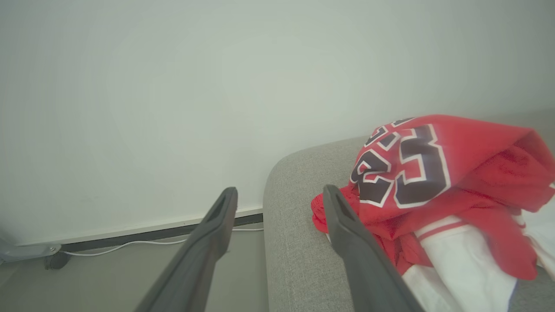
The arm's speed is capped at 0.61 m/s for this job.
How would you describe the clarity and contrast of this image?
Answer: The image looks hazy and low in contrast.
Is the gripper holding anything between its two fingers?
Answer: No, nothing is gripped between the fingers.
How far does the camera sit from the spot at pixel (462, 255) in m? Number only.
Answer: 0.145
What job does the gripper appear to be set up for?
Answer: It seems to be about to pick up clothing from a grey upholstered seat.
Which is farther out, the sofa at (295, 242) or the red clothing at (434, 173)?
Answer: sofa
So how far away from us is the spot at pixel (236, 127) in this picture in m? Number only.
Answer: 0.575
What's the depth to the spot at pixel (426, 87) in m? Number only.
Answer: 0.559
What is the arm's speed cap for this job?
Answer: 0.61 m/s
